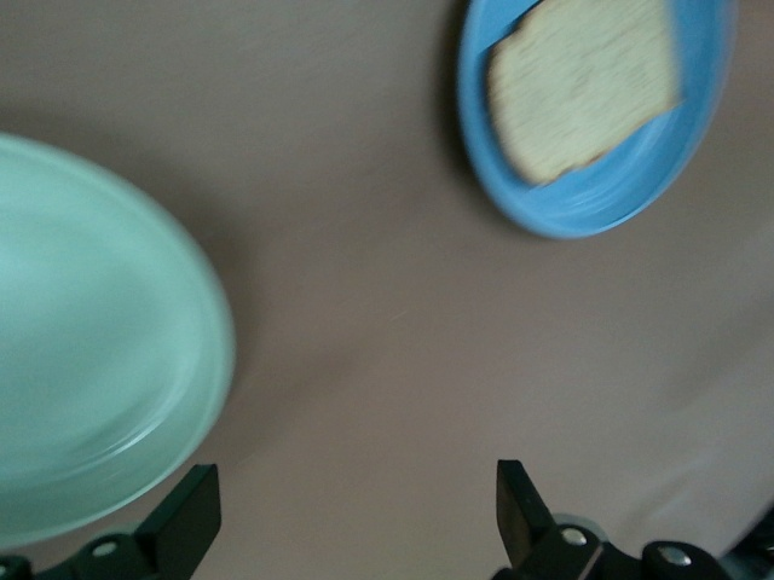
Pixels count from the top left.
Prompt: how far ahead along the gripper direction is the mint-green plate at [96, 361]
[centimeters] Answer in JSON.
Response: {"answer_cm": 7.6}

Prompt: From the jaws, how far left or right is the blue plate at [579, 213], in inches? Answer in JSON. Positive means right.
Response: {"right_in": 5.5}

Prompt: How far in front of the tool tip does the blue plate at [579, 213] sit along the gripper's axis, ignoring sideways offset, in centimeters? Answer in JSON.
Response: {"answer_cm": 16.6}

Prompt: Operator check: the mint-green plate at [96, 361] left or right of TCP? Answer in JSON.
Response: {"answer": "left"}

